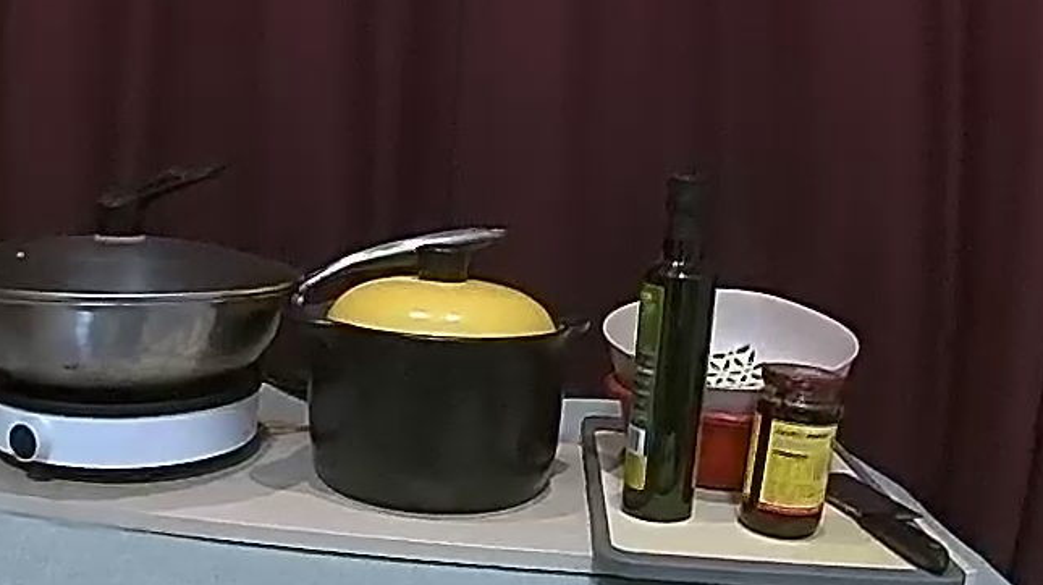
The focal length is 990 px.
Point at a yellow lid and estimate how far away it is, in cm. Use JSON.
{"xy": [414, 306], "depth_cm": 77.3}
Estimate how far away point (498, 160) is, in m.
1.094
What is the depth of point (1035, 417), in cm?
94.2
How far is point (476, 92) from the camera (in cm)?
107.6
